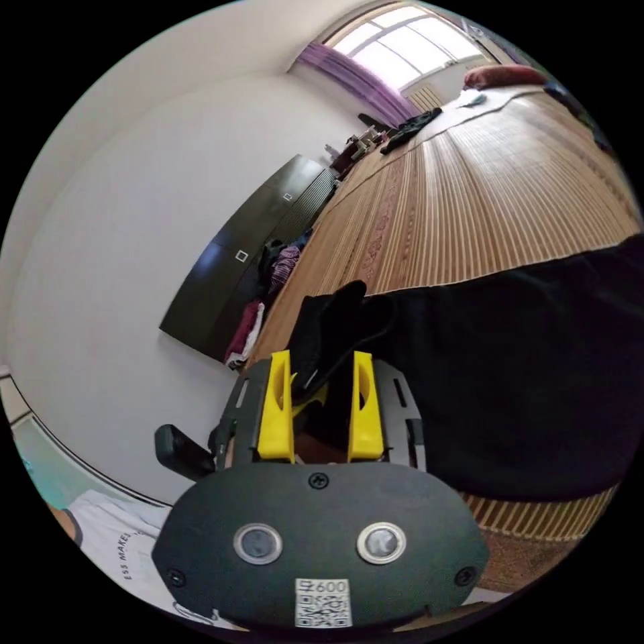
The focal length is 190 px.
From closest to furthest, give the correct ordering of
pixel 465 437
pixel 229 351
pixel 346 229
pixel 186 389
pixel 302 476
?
pixel 302 476 < pixel 465 437 < pixel 346 229 < pixel 229 351 < pixel 186 389

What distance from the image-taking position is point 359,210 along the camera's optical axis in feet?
2.433

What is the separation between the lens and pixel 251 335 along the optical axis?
1.064 meters

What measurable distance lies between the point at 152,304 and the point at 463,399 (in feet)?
6.299

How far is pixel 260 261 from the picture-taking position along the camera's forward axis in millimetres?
1312

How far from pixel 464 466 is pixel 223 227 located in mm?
1991

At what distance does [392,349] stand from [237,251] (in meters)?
1.658

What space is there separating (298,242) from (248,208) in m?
0.804

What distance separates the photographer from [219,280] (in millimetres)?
1441

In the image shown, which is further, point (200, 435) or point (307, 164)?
point (307, 164)

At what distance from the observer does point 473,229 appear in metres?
0.238

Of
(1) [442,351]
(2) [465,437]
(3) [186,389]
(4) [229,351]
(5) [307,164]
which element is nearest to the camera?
(2) [465,437]

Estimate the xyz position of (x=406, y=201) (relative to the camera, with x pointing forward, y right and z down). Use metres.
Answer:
(0.458, 0.265, -0.387)

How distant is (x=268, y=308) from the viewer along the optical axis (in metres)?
1.237

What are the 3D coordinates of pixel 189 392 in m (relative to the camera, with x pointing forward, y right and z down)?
(1.379, -1.121, 0.537)

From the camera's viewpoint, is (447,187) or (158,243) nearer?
(447,187)

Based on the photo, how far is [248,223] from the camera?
155.5 cm

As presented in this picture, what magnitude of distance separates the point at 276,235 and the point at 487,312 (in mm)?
1835

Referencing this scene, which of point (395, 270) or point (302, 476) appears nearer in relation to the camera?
point (302, 476)

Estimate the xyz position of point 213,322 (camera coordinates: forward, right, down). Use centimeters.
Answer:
(141.9, -85.7, -6.6)

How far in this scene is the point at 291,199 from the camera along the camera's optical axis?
5.749 ft

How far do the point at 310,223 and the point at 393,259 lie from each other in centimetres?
173.5

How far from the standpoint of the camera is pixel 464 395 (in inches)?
6.39
